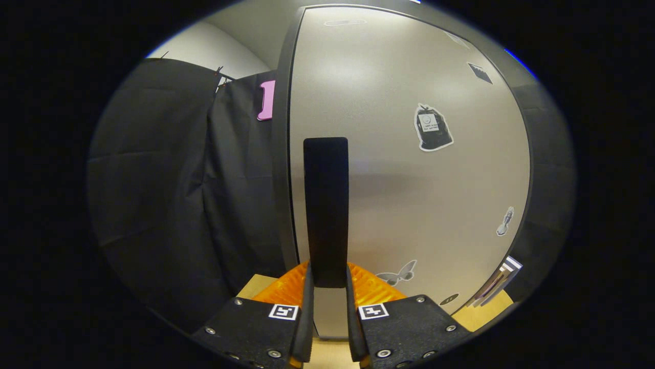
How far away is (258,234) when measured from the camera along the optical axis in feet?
2.580

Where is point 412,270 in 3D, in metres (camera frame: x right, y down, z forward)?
(0.098, 0.111, 0.167)

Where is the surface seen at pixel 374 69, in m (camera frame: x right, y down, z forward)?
(0.045, -0.146, 0.126)

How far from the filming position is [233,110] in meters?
0.794

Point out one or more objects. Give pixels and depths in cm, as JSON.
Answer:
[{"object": "cabinet door", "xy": [409, 168], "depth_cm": 14.4}, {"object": "door handle", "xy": [326, 205], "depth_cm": 11.2}]

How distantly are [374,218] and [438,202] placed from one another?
0.238 ft

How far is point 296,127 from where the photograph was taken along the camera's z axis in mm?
139

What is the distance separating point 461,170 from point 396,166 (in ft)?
0.262

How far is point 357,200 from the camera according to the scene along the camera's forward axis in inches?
5.97

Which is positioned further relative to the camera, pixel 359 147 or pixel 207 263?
pixel 207 263

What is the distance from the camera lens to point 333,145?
10.5cm

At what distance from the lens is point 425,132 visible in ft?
0.443

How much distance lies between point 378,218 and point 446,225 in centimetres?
8.6

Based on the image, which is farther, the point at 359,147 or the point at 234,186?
the point at 234,186

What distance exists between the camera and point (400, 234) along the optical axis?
15.8cm

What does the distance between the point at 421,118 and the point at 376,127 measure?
4.9 cm

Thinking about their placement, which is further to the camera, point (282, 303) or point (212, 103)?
point (212, 103)

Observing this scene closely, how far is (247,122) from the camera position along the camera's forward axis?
79.9cm
